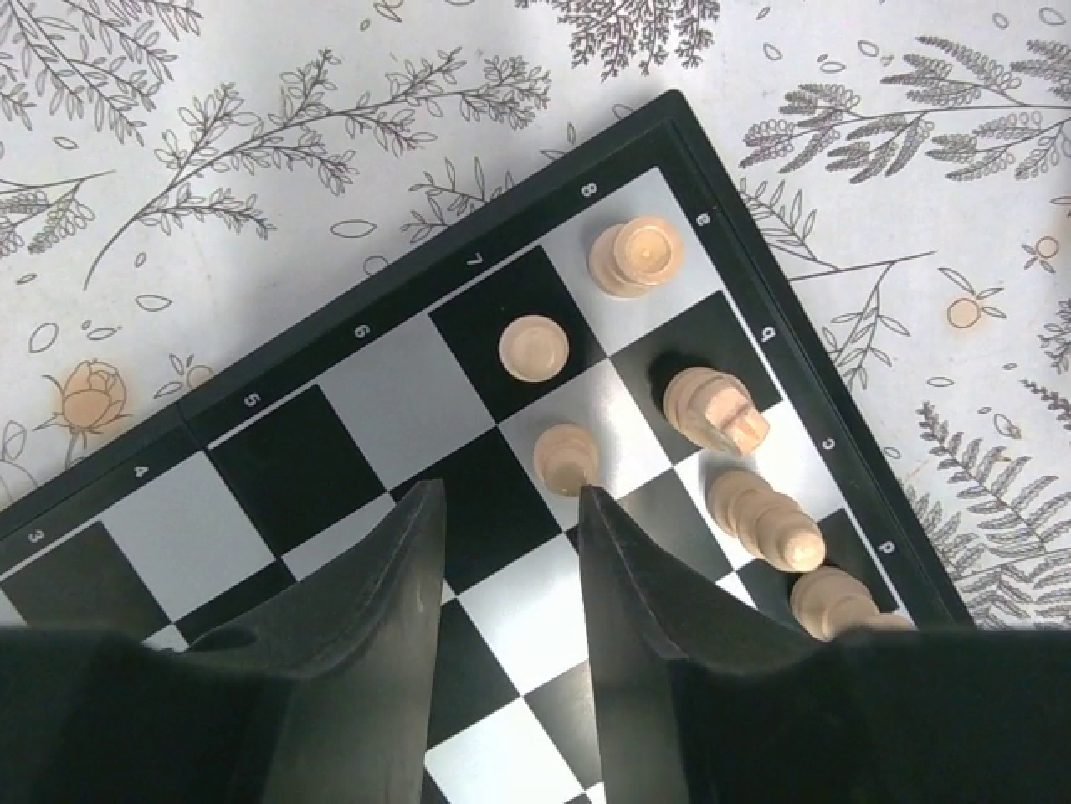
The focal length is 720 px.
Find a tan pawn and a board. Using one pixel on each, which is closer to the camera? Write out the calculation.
Tan pawn: pixel (638, 250), depth ~ 14.3 cm
Board: pixel (238, 489), depth ~ 17.7 cm
Compare the depths: 14.3 < 17.7
Answer: tan pawn
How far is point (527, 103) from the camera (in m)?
0.183
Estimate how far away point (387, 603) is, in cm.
8.7
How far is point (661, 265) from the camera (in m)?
0.142
